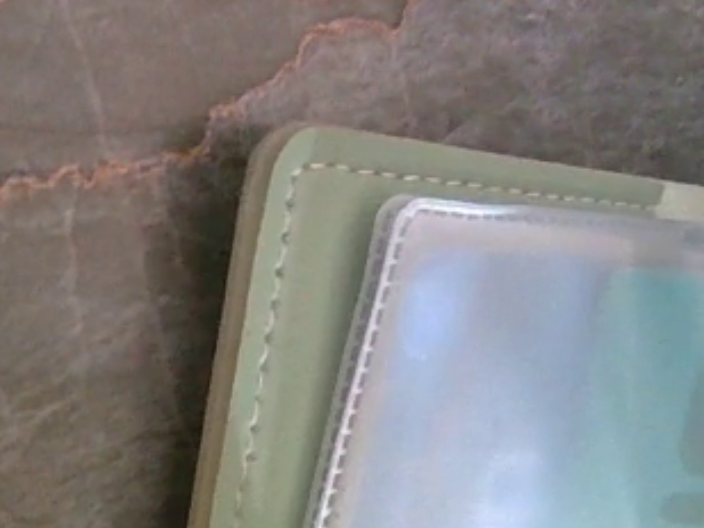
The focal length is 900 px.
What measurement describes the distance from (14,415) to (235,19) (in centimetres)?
4.1

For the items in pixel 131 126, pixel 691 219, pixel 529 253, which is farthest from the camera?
pixel 691 219

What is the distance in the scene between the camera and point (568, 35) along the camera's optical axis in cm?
10.9

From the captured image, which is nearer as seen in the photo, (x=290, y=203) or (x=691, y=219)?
(x=290, y=203)

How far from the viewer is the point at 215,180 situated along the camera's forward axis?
84 mm

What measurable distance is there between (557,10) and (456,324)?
1.50 inches

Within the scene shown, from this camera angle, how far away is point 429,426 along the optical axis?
9.5 cm

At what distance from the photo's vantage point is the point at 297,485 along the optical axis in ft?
0.29

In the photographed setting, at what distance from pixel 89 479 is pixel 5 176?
30 mm

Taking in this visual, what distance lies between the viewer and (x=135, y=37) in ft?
0.25

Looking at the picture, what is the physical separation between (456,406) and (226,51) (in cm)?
4.3

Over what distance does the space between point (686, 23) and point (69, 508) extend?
0.309 ft

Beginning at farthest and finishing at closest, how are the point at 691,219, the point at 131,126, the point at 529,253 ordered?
the point at 691,219
the point at 529,253
the point at 131,126

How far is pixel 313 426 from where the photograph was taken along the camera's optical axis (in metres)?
0.09

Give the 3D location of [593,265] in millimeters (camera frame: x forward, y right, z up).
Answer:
(105, 26, 0)

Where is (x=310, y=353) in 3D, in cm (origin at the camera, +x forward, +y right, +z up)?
(8.7, -0.4, -0.9)

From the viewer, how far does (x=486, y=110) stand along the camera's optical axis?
0.339ft

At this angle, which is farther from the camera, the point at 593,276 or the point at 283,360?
the point at 593,276

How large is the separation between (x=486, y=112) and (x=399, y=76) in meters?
0.01

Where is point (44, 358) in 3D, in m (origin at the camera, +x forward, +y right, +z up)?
(0.076, -0.027, -0.008)

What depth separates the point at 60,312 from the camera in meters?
0.08

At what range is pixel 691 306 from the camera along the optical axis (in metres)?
0.12
